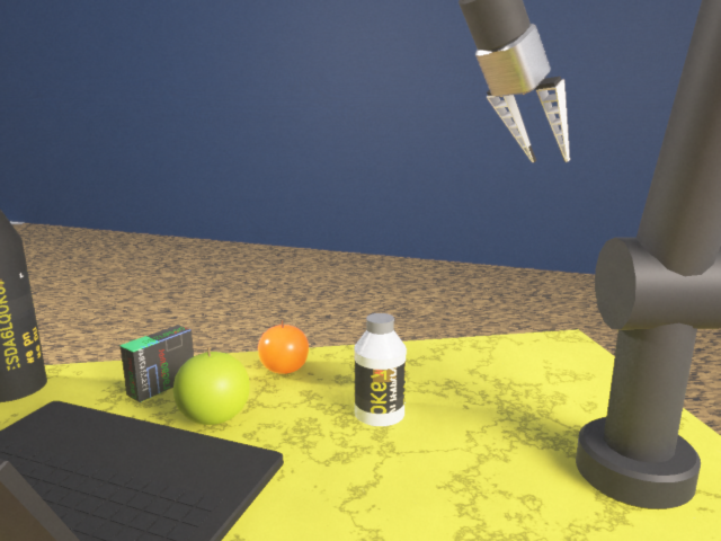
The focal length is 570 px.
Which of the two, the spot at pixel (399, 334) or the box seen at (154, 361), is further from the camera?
spot at pixel (399, 334)
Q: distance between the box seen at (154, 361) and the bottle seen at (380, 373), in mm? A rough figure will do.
277
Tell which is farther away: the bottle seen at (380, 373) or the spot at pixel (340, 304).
spot at pixel (340, 304)
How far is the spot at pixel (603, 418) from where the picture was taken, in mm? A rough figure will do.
577
